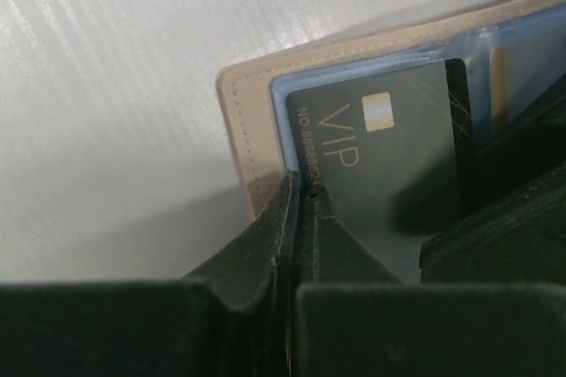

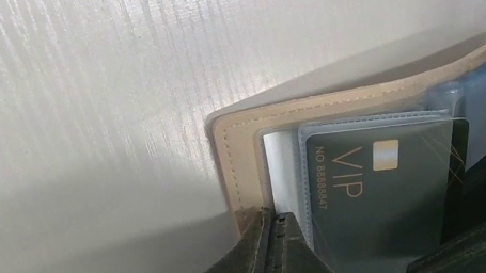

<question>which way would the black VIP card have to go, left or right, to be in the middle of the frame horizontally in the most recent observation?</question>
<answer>Left</answer>
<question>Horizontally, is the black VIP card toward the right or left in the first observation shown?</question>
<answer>Right</answer>
